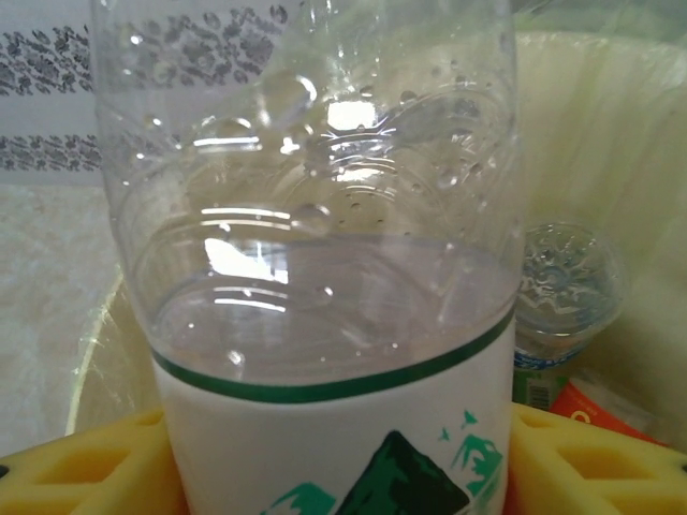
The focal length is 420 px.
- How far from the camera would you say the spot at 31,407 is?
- I'd estimate 18.9 inches.
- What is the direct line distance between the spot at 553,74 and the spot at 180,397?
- I'd say 7.3 inches.
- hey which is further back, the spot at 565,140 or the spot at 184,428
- That would be the spot at 565,140.
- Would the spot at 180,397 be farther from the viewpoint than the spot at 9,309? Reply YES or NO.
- NO
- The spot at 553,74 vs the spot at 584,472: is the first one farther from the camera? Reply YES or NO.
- YES
